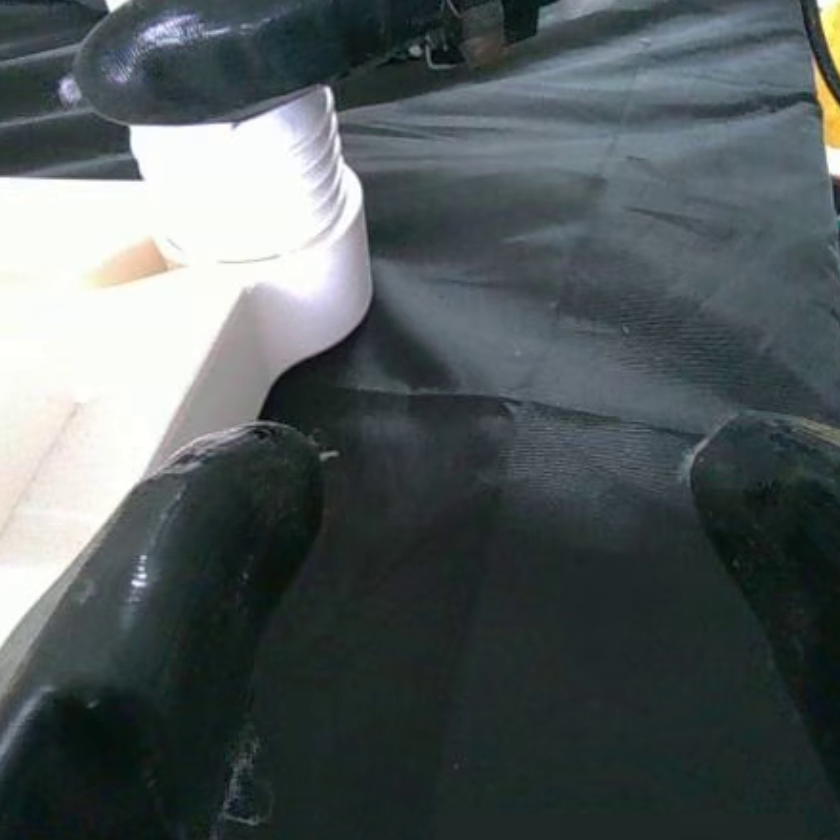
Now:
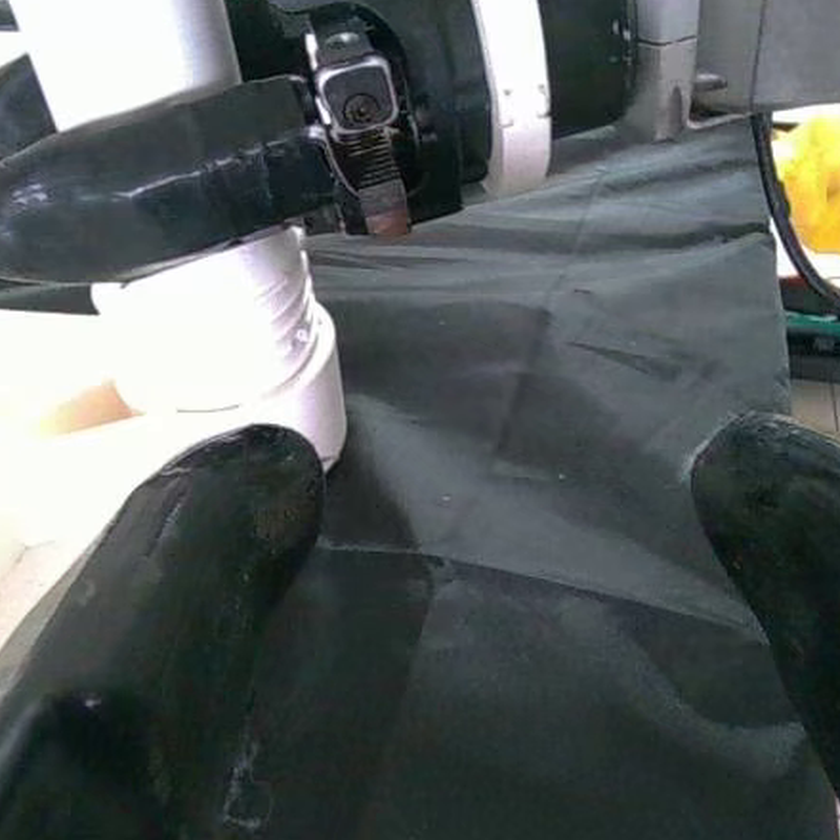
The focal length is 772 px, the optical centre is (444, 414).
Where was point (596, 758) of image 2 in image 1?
[678, 571]
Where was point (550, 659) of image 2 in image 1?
[629, 489]
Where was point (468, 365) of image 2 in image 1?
[525, 230]
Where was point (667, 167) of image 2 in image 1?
[710, 37]
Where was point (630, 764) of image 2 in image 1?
[710, 575]
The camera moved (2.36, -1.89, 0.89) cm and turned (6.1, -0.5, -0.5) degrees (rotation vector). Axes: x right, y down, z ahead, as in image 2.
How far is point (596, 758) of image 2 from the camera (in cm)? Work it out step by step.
Same point in image 1: (678, 571)
Lens distortion: small
Without the rotation = (678, 571) rotated by (-6.1, 0.5, 0.5) degrees = (690, 662)
Parallax in y = 662 - 758 = -96 px
Pixels from centre = 662 - 414 = 248 px
Depth = (focal length * move down - pixels from centre * move ahead) / parallax = (772 * (-1.89) - 248 * 0.89) / (-96) = (-1459.08 - 220.72) / (-96) = -1679.8 / (-96) = 17.5 cm
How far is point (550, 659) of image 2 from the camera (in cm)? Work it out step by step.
Same point in image 1: (629, 489)
Lens distortion: small
Without the rotation = (629, 489) rotated by (-6.1, 0.5, 0.5) degrees = (638, 575)
Parallax in x = 638 - 550 = 88 px
Pixels from centre = 638 - 444 = 194 px
Depth = (focal length * move right - pixels from centre * move ahead) / parallax = (772 * 2.36 - 194 * 0.89) / 88 = (1821.92 - 172.66) / 88 = 1649.26 / 88 = 18.7 cm
